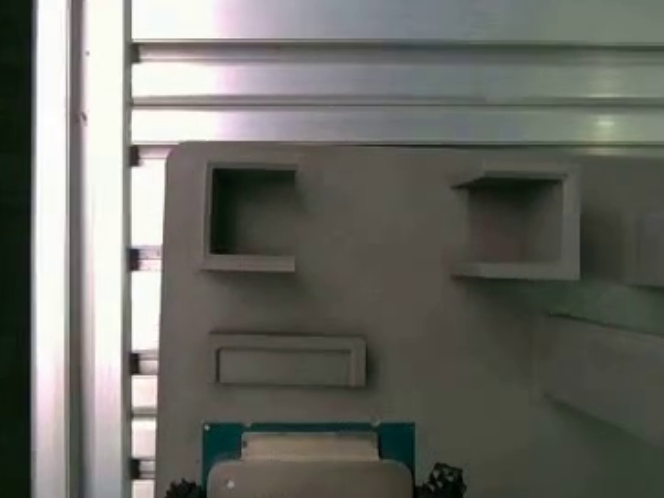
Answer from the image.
If I'm looking through this camera, how far away is point [474, 493]?
About 283 mm
Need depth of the square pockets near [249, 215] from the camera.
About 273 mm
How far does the camera sit from the grey fixture near [412, 324]?
About 279 mm
What is the true 3D distance from the grey fixture near [412, 324] to the square pockets near [249, 215]?
About 74 mm
depth from camera for point [341, 92]
About 284 mm
